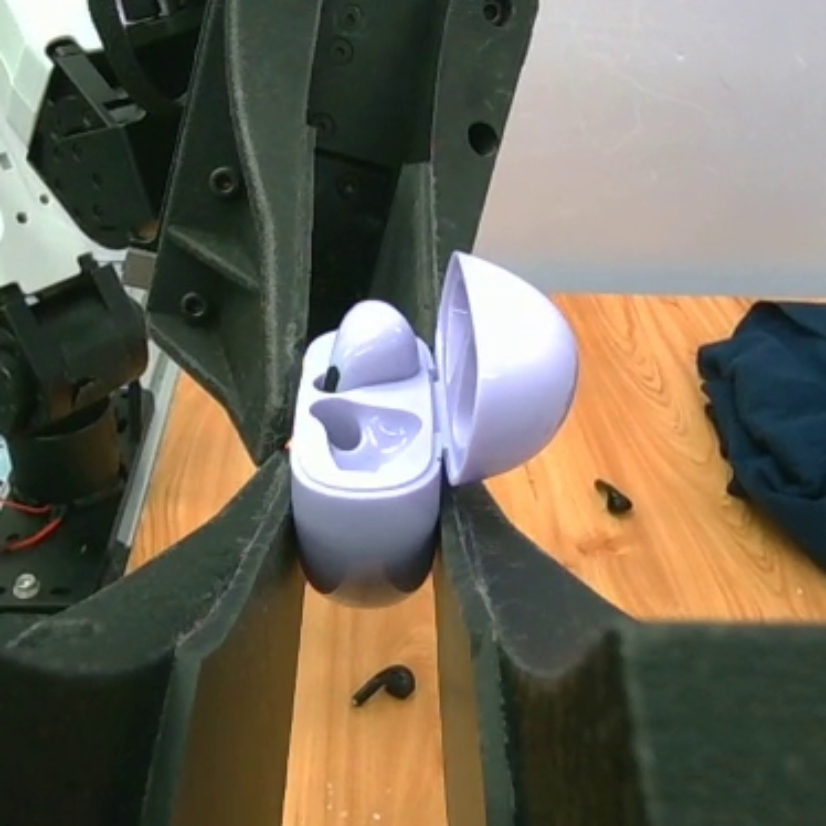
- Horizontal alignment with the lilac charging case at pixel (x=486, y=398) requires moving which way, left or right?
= right
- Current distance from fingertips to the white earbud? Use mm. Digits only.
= 31
